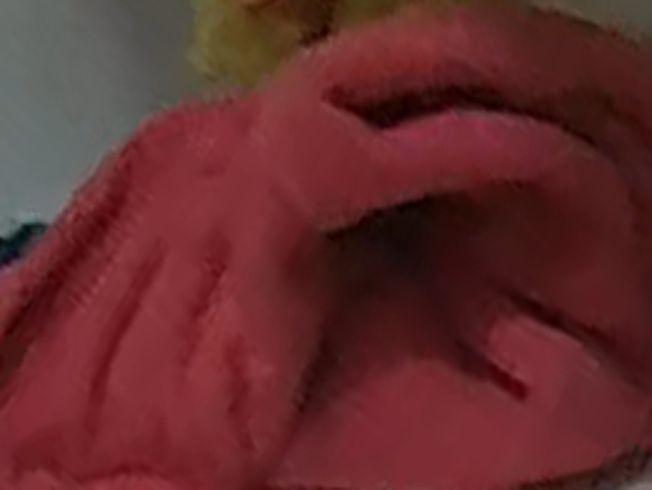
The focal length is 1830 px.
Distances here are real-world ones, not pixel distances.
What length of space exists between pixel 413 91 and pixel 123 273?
14.9cm

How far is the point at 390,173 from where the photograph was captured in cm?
74.8

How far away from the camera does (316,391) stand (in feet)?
2.537

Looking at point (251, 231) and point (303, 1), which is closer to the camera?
point (251, 231)

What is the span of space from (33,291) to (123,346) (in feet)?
0.145

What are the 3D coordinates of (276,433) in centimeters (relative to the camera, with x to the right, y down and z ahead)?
(-2.1, 8.0, 77.6)

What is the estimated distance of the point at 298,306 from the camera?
758 millimetres

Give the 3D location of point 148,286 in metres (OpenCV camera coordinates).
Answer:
(-0.075, 0.018, 0.788)

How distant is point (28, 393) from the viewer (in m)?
0.778

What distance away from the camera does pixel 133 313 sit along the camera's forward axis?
0.790 metres

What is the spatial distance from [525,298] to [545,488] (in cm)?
9.0

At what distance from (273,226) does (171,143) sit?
78mm

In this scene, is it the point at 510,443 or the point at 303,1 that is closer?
the point at 510,443

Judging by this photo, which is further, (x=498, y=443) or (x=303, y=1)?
(x=303, y=1)

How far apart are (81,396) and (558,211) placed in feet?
0.713

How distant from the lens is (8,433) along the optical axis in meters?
0.777

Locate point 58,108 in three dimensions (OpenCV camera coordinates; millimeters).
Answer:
(-197, -100, 1382)

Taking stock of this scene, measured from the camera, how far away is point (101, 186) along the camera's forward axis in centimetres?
80.1

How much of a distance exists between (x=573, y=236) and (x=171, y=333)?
178 millimetres

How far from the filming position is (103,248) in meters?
0.784

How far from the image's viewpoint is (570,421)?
0.797m
